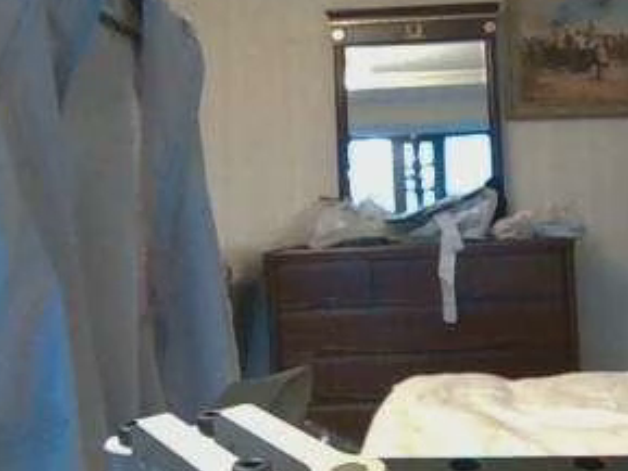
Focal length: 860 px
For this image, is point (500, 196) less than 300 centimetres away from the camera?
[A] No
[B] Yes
A
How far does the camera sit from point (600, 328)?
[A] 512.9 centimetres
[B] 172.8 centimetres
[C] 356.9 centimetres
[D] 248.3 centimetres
C
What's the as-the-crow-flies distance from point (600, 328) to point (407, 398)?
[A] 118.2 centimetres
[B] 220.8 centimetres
B
